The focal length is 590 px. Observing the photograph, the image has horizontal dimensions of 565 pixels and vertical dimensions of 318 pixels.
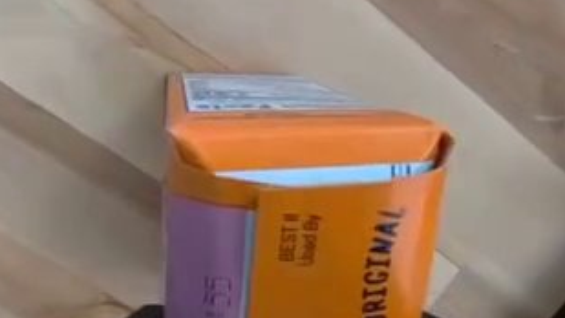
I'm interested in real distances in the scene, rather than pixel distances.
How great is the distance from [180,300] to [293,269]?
0.02 m

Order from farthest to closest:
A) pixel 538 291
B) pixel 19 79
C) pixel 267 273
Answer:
pixel 538 291 → pixel 19 79 → pixel 267 273

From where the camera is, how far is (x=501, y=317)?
9.74 inches

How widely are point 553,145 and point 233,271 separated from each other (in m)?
0.19

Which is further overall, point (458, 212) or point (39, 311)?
point (458, 212)

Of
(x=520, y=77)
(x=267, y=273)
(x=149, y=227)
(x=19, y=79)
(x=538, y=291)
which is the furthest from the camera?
(x=538, y=291)

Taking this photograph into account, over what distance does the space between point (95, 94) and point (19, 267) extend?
66 mm

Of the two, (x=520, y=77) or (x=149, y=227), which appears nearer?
(x=149, y=227)

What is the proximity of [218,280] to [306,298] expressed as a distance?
1.3 centimetres

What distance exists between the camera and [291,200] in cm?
8.1

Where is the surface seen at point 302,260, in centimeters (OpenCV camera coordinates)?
(0.3, 1.4, 8.3)

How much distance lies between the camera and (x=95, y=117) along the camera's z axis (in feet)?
0.63

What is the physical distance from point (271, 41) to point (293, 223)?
128 mm

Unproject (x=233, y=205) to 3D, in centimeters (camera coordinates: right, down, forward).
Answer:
(-0.7, 0.6, 8.1)

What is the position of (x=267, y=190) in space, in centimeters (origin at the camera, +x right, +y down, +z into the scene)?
(-0.2, 0.4, 8.0)

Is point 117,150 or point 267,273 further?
point 117,150

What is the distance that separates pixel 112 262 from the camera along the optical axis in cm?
20.3

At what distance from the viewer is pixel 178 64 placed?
0.638 feet

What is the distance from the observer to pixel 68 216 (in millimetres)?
196

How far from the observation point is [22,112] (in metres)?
0.19

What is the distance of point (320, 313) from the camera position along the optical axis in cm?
8.6

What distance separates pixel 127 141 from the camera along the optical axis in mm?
196

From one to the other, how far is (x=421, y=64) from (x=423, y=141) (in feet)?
0.44
